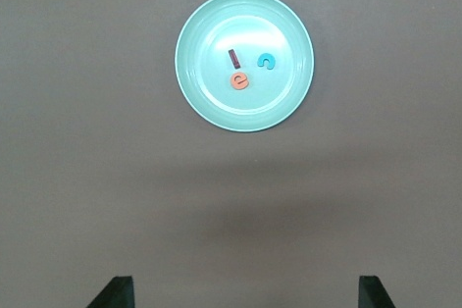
Q: Am I, at my fingertips, closer than 60 centimetres to the green plate located at (x=243, y=112)? Write 1 for yes and 0 for no.
A: 1
